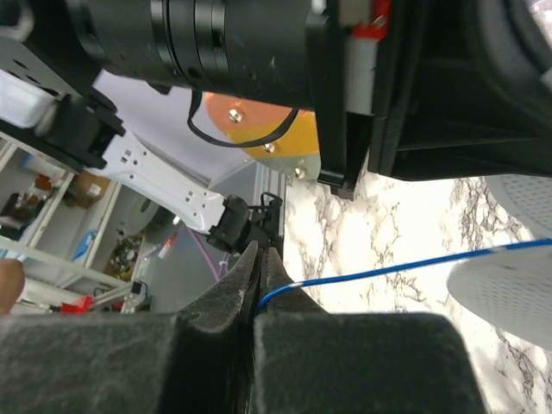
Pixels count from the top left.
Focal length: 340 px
**Question:** Figure out whether the spot at pixel <92, 303> or the spot at pixel <22, 39> is nearer the camera.
**Answer:** spot at pixel <22, 39>

**Question:** The spot at pixel <97, 385> is how far from the camera in inches?
**Answer:** 1.1

**Question:** Of the spot at pixel <423, 54> and the spot at pixel <95, 152>, which lies nearer to the camera?
**Answer:** spot at pixel <423, 54>

**Question:** Quick sanity check: the spot at pixel <426, 272> more than 40 inches out from the camera?
**Answer:** No

**Question:** From this vantage point, how far off is the spot at pixel <56, 225> in inches?
**Answer:** 91.8

